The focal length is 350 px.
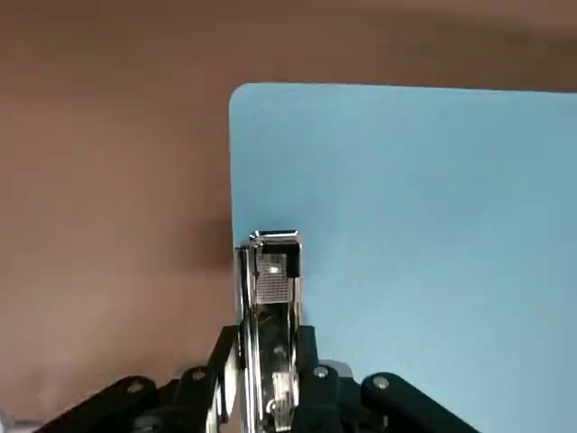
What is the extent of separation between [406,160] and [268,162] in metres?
0.056

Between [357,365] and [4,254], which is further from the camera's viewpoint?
[4,254]

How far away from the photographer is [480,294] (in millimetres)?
154

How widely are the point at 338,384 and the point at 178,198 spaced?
21.0 cm

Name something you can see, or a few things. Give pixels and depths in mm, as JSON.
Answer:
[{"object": "blue clipboard", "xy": [415, 226], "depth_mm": 148}]

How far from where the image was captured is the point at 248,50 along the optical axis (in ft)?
0.800

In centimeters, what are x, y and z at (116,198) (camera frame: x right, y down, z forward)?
(-13.6, -1.6, 27.4)

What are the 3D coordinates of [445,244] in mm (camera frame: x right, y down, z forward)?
(67, 12, 150)

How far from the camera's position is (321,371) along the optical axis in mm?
109

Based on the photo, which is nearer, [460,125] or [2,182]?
[460,125]

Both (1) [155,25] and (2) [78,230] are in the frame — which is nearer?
(1) [155,25]

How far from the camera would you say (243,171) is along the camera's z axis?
0.460 feet

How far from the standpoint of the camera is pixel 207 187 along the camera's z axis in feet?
0.894

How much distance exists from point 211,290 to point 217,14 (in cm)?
21.2

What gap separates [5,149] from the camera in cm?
26.2

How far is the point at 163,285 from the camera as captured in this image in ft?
0.974

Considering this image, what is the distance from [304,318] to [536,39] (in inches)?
10.07

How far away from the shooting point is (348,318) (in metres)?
0.152
